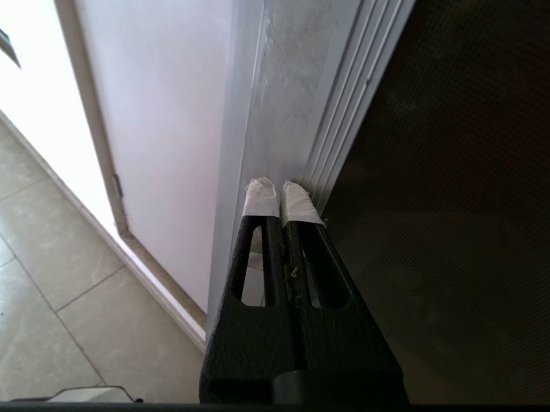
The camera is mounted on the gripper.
Prompt: What depth does the camera see the spot at pixel x=15, y=68 at?
a. 117 cm b. 224 cm c. 431 cm
Response: a

Prompt: From the camera's point of view, is the spot at pixel x=149, y=29 or the spot at pixel x=175, y=317 farther away?
a. the spot at pixel x=149, y=29 b. the spot at pixel x=175, y=317
Response: b

Prompt: Depth of the spot at pixel x=21, y=262 from the viewer?
a. 63 cm b. 284 cm c. 133 cm d. 29 cm
Response: c

Prompt: Depth to the spot at pixel x=105, y=234, please.
a. 92 cm b. 137 cm
Response: b

Prompt: Find the depth of the spot at pixel x=95, y=280.
a. 73 cm b. 133 cm
Response: b

Prompt: What's the distance to the spot at pixel x=62, y=302 from the camera position?
a. 203 cm b. 127 cm
Response: b

Prompt: Determine the distance from the spot at pixel x=149, y=29 to the spot at pixel x=95, y=280.
a. 226 cm b. 106 cm
Response: b

